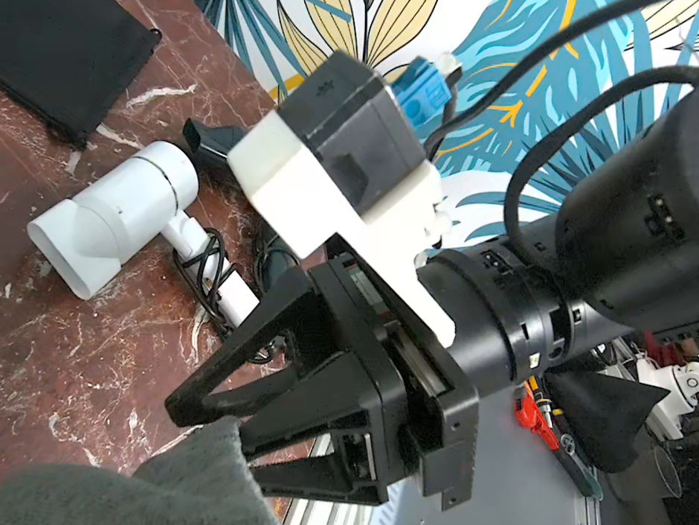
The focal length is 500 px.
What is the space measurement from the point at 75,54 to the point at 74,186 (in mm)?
147

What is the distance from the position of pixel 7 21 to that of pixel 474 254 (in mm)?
493

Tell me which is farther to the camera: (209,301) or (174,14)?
(174,14)

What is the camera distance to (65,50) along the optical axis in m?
0.49

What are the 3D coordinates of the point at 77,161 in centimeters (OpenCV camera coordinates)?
(-26.4, -9.0, 45.5)

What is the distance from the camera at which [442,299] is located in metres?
0.20

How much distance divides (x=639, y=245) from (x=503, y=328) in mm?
54

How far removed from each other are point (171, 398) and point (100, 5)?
0.52 meters

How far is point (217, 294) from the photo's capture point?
1.547 feet

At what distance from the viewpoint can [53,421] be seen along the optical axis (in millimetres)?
343

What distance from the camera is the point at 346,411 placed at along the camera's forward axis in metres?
0.17

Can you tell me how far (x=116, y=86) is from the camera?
51.8cm

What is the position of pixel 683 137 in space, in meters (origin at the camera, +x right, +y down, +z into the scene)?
(0.089, -0.031, 0.153)

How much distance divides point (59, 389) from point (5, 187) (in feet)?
0.56

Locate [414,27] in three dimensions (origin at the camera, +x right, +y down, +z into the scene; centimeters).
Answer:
(8.1, -29.8, 71.9)

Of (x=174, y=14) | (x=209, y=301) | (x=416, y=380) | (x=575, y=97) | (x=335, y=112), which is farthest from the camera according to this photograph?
(x=575, y=97)

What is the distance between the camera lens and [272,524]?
92mm

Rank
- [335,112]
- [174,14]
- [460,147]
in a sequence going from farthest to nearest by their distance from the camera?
[460,147] → [174,14] → [335,112]

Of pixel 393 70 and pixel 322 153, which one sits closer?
pixel 322 153

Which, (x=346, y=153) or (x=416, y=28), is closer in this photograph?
(x=346, y=153)

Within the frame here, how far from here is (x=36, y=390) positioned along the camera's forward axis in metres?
0.34

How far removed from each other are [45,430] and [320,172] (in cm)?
33.0

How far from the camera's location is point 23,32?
0.46m
